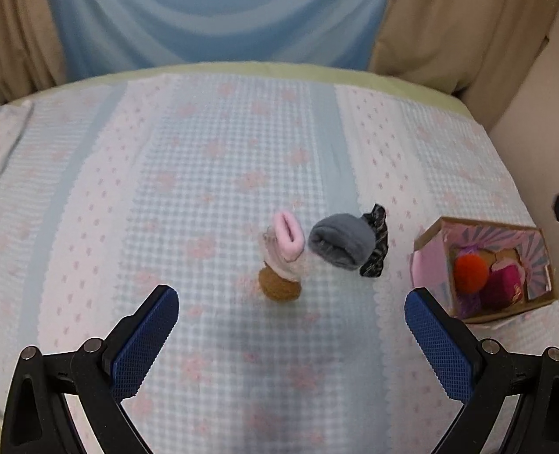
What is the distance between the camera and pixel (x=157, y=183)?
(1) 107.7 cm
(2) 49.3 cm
2
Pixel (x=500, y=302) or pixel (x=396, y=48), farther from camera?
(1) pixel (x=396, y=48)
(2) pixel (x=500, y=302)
1
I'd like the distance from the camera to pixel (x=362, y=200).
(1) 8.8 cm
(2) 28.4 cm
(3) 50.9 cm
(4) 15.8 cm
3
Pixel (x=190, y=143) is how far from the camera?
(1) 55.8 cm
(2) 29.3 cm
1
